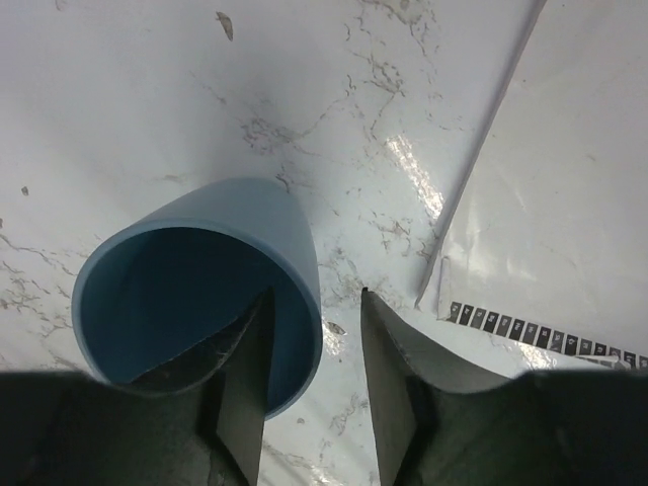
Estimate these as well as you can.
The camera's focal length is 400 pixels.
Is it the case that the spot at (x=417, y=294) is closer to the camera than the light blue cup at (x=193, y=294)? No
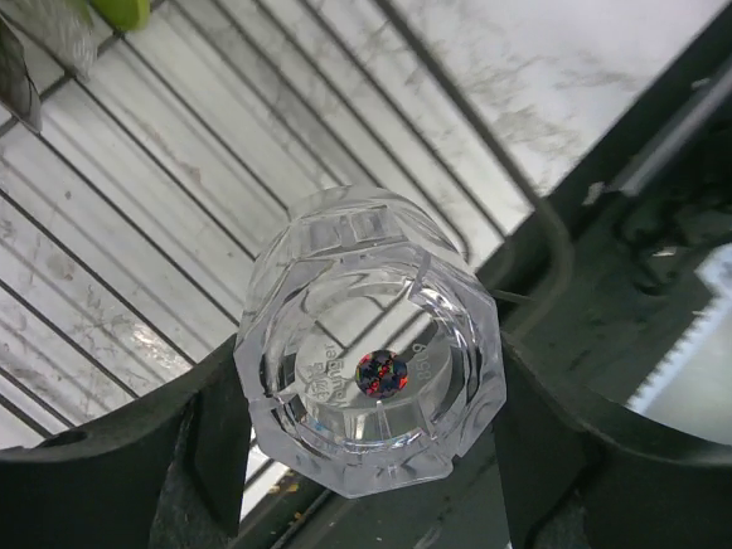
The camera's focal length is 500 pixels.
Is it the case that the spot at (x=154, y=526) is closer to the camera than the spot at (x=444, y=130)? Yes
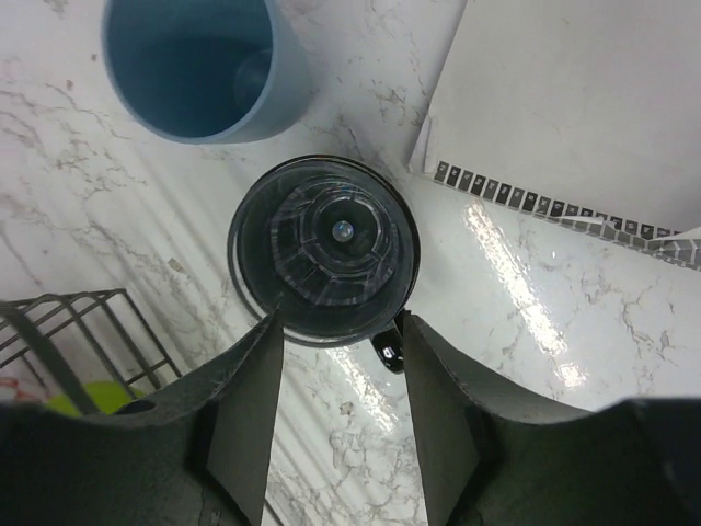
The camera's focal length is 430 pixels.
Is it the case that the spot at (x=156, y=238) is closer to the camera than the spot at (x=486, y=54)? No
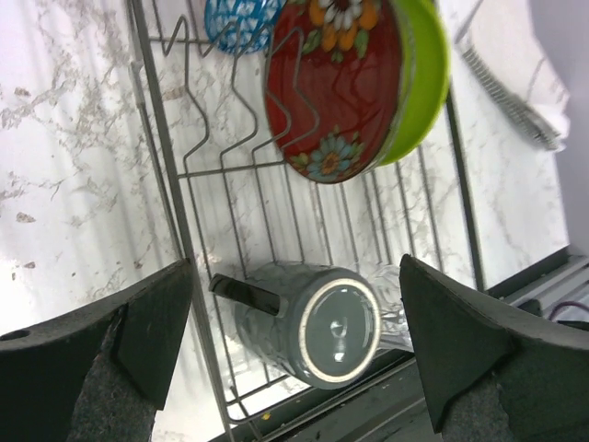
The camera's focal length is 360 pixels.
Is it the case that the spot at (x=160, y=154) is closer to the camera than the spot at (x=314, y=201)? Yes
